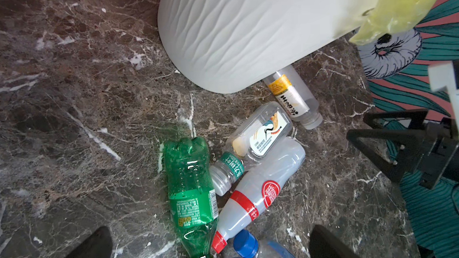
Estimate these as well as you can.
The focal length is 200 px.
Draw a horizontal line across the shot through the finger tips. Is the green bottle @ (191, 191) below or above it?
Above.
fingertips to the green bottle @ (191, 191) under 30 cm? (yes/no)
Yes.
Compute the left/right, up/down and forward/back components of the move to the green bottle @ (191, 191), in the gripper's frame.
Left 1.8 cm; down 9.0 cm; forward 11.9 cm.
